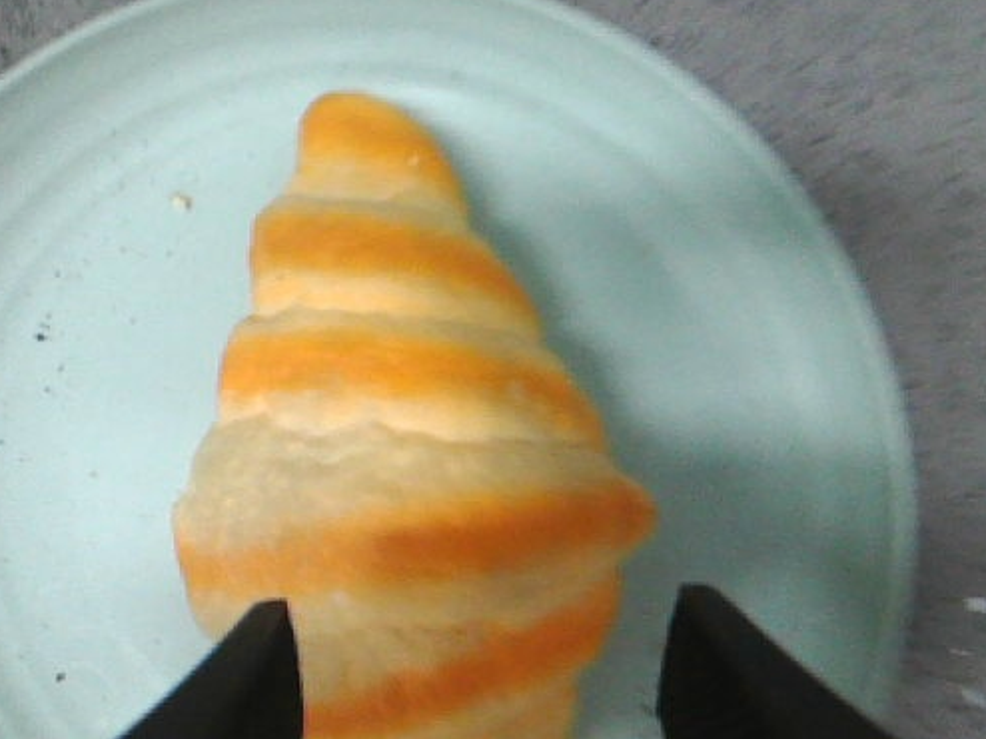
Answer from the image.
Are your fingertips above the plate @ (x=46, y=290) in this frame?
No.
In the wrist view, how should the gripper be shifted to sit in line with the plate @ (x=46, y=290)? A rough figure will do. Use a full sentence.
In the wrist camera view, aligning the jaws with the plate takes a move of 4 in left and 1 in up.
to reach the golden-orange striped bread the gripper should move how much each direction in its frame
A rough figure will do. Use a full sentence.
The move that takes the tool tip to the golden-orange striped bread, in its own frame, is 1 in left, 0 in up and 2 in forward.
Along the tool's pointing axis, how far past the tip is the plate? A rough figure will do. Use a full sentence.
Counting only the direction the gripper points, the plate is ahead of the jaw tips by 4 in.
